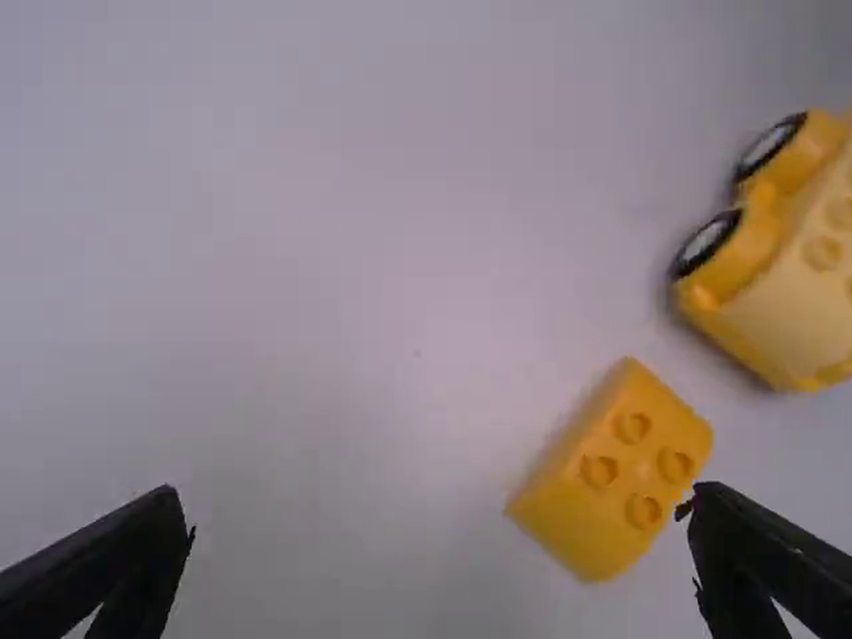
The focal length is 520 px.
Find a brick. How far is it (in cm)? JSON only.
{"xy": [615, 470], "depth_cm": 14.4}
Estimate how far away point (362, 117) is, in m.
0.176
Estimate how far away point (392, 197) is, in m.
0.171
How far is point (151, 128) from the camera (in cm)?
16.3
